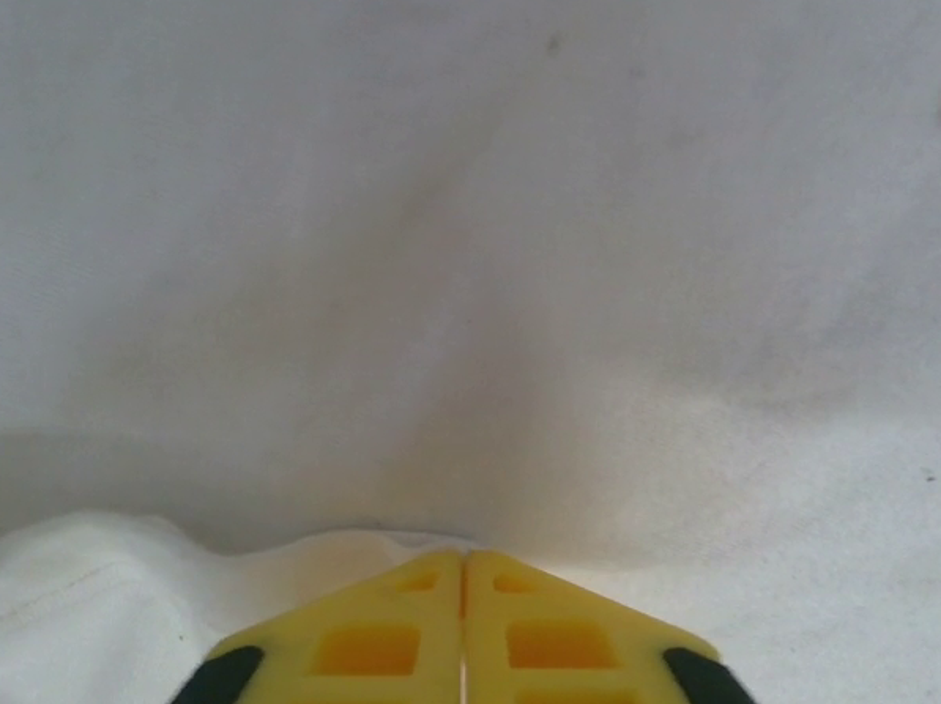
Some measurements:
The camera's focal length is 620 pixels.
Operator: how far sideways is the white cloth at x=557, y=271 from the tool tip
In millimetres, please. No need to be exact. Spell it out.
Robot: Right twelve millimetres
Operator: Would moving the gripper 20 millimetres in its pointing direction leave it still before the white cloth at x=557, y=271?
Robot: No
